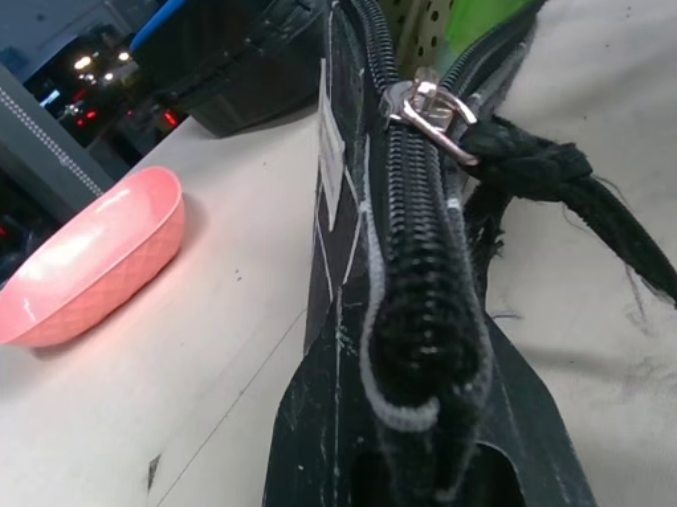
1. Work out how far point (x=170, y=445) is from the camera's viewpoint. Measure in inches. Roughly is fine.
8 inches.
2. How far from the camera would you say point (x=351, y=20) is in inches? Roughly is fine.
4 inches.
3. Relative to the camera, is point (x=16, y=348) nearer than point (x=518, y=151)? Write 1 for yes and 0 for no.
0
4. which one closer to camera, point (x=154, y=72) or point (x=231, y=58)?
Point (x=231, y=58).
